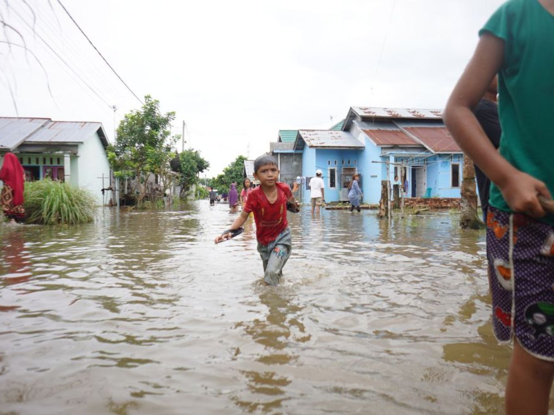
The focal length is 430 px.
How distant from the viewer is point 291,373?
2.22 m

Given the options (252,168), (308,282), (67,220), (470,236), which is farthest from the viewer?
(252,168)

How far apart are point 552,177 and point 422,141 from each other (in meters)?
21.9

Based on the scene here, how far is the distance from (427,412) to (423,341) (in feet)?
2.95

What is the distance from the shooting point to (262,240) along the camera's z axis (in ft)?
14.7

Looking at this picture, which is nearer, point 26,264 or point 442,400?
point 442,400

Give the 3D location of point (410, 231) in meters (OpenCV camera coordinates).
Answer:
(2.92, 0.52, 9.34)

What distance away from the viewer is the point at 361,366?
229cm

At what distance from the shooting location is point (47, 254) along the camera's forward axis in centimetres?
617

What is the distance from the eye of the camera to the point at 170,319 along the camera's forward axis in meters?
3.15

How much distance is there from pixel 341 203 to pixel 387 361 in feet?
69.0

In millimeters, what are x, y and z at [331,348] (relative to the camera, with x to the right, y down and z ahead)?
(321, 838, 2544)

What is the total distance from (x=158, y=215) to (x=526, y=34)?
16.0 metres

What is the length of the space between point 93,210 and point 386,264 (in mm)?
9603

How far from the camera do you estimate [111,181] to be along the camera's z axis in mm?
26375

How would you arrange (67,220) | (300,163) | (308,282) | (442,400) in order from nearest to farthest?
(442,400), (308,282), (67,220), (300,163)

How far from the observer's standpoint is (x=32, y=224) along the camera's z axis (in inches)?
433

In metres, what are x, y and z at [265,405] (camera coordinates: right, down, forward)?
(-0.05, 0.87, 1.88)

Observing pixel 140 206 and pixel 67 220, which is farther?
pixel 140 206

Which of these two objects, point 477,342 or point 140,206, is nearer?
point 477,342

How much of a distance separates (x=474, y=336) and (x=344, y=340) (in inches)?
32.7

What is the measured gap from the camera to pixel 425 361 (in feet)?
7.68

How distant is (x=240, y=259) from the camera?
6009 millimetres
